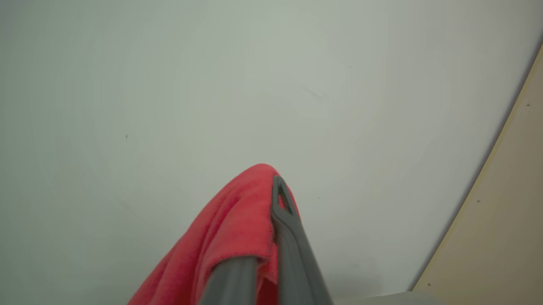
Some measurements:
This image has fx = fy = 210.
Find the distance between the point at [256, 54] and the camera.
around 412 mm

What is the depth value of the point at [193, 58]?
around 418 mm

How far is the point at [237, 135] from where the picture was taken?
around 449 mm

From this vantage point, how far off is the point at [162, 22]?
around 389 mm

